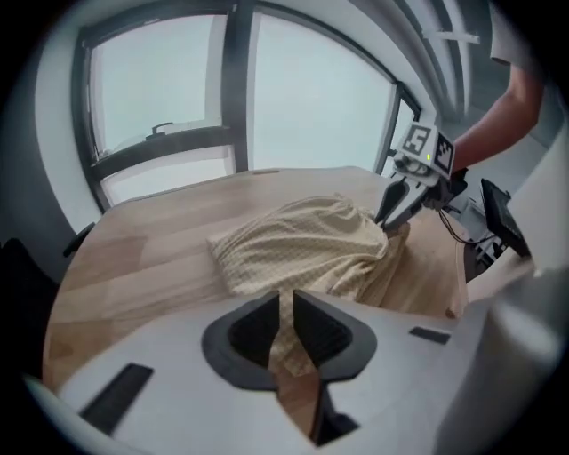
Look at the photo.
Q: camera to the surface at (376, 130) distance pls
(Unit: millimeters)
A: Approximately 1134 millimetres.
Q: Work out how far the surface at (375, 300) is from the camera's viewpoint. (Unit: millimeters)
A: Approximately 149 millimetres.
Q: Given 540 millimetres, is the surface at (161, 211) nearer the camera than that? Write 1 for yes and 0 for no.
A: 1
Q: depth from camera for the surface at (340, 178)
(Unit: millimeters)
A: Approximately 561 millimetres.
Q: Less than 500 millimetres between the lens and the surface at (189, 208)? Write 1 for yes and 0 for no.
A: 1
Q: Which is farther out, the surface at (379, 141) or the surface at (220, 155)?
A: The surface at (379, 141).
